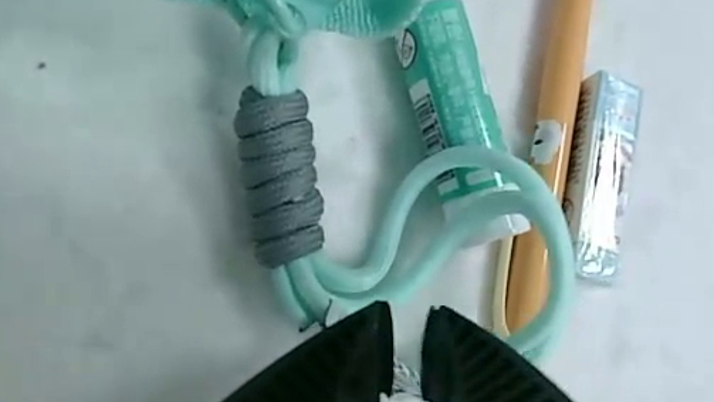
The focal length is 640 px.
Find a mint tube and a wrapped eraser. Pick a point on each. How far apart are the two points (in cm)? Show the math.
Mint tube: at (452, 81), depth ≈ 14.9 cm
Wrapped eraser: at (609, 174), depth ≈ 17.4 cm
Offset across the image ≈ 4.8 cm
Depth offset = 17.4 − 14.9 = 2.5 cm
Distance = √(offset across the image² + depth offset²) = √(4.8² + 2.5²) = 5.4 cm
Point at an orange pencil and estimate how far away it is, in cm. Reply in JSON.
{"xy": [558, 111], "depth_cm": 17.5}
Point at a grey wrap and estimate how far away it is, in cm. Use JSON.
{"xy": [280, 174], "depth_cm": 12.7}
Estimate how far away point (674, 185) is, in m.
0.205
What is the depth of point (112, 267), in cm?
12.9
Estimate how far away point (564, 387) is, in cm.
17.3
